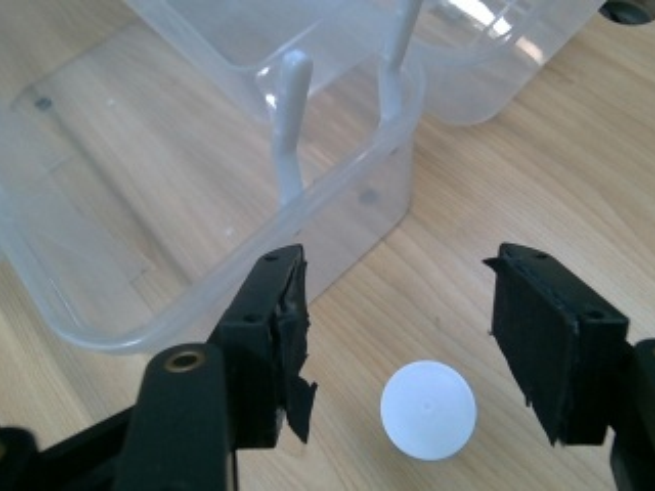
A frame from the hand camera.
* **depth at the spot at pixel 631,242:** 9.9 in
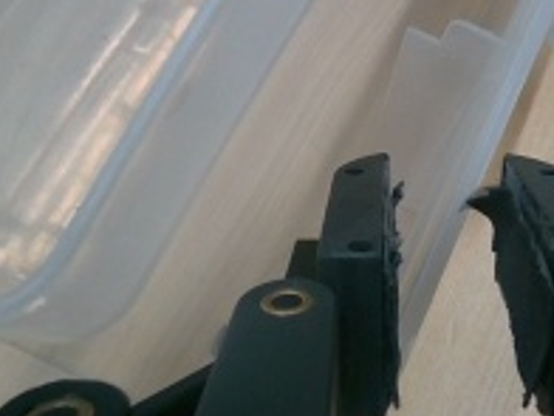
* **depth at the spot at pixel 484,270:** 7.7 in
